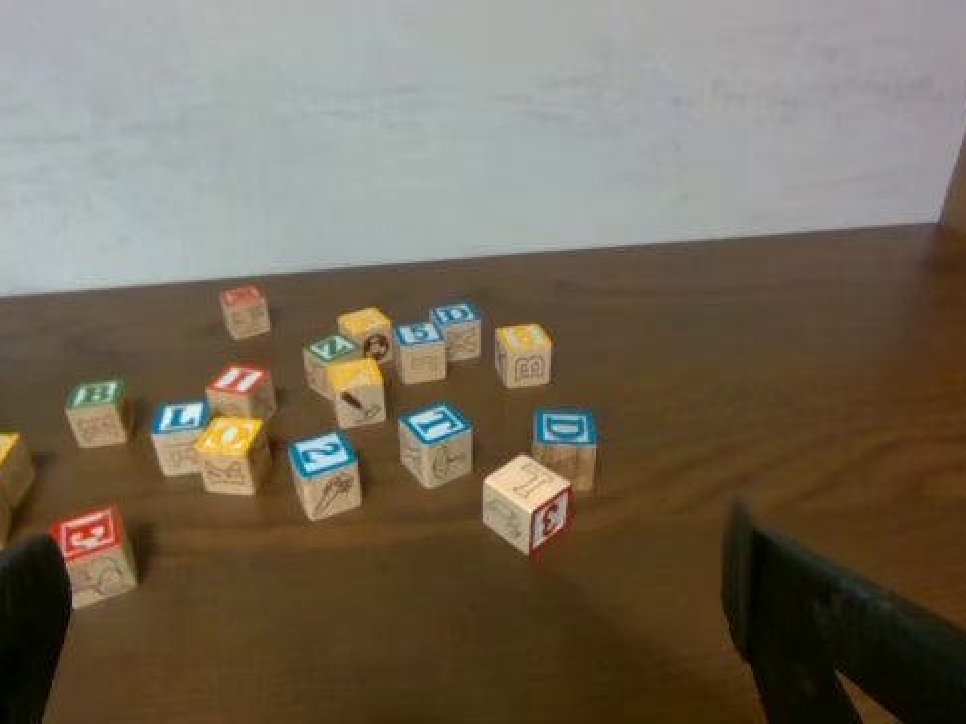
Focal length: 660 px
Q: To grab the yellow block at [230, 435], do I steer left or right?
A: From what I can see, left.
Q: In which direction and by how much should the end effector translate sideways to align with the blue-faced cube at [435, 439]?
A: 2.1 cm right.
Q: How far must the jaws travel forward to reach the level of the yellow block at [230, 435]?
A: Still 23.1 cm.
